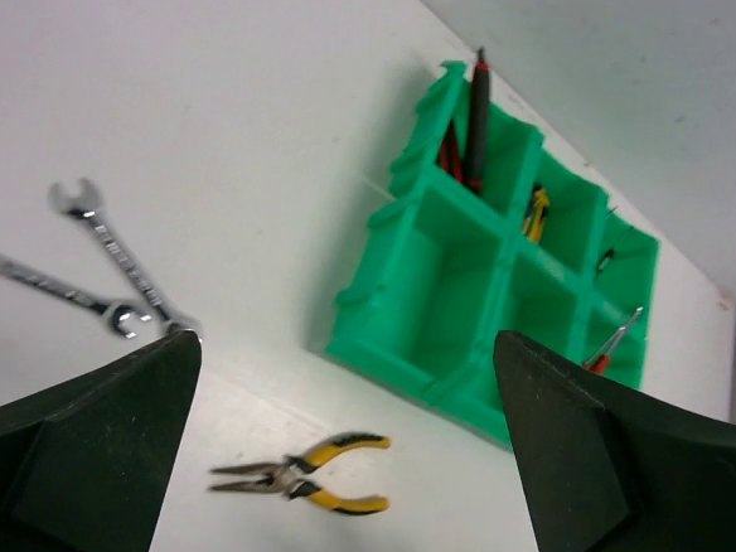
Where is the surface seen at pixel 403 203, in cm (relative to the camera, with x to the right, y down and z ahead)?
(3.2, -6.5, 44.7)

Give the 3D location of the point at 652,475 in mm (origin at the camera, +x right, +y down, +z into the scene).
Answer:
(40, 28, 68)

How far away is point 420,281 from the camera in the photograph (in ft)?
1.696

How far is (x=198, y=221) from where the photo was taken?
16.18 inches

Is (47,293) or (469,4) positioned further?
(469,4)

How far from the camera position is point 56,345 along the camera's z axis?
341 mm

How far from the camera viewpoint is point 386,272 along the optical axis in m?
0.405

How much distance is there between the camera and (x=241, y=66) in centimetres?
46.2

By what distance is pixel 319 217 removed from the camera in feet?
1.550

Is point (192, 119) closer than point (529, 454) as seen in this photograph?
No

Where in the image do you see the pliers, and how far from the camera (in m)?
(299, 471), 0.410 m

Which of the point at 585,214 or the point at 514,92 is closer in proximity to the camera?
the point at 585,214

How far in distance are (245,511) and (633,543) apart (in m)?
0.367

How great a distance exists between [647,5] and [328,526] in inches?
23.93

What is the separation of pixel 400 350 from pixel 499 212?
177 mm

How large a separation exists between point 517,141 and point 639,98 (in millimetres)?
190

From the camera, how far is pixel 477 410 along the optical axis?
47.0 cm

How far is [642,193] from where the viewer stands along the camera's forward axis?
739 mm
